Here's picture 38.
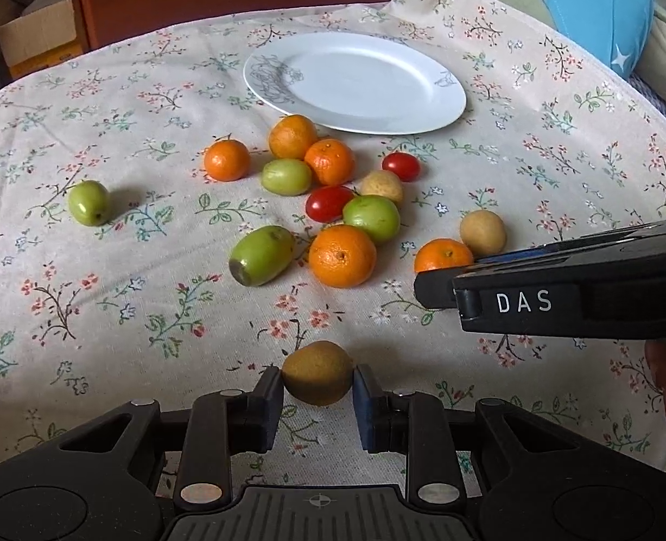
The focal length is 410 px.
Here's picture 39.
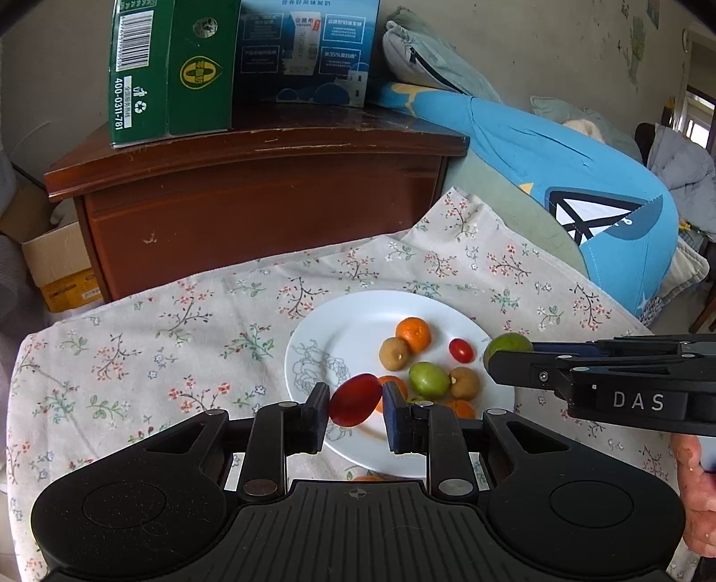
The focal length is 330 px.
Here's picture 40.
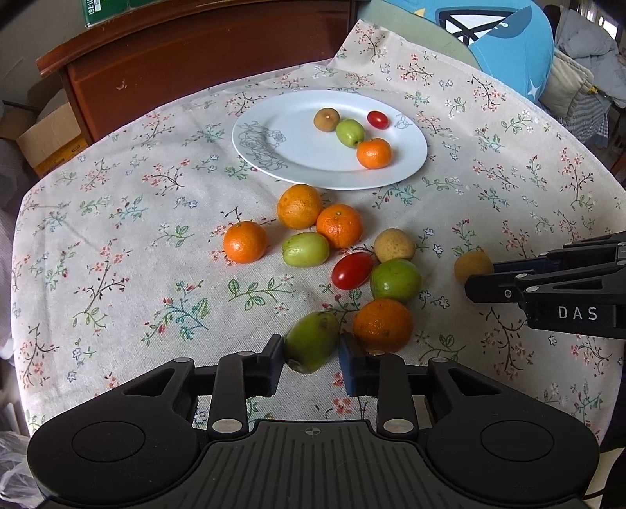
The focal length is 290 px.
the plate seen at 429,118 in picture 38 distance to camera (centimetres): 31.7
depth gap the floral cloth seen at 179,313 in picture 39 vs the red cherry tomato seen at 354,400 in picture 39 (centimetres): 16.3
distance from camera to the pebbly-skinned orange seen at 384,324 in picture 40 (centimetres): 15.3
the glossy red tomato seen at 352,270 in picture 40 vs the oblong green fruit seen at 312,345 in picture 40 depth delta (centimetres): 4.2
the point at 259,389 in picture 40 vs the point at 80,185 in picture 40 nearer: point at 259,389 in picture 40
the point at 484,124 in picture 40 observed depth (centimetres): 30.6
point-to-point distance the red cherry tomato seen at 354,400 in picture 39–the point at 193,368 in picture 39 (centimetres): 18.8
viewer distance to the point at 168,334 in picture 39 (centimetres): 28.4
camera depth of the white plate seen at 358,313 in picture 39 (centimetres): 33.7
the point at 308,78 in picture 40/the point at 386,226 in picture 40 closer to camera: point at 386,226 in picture 40
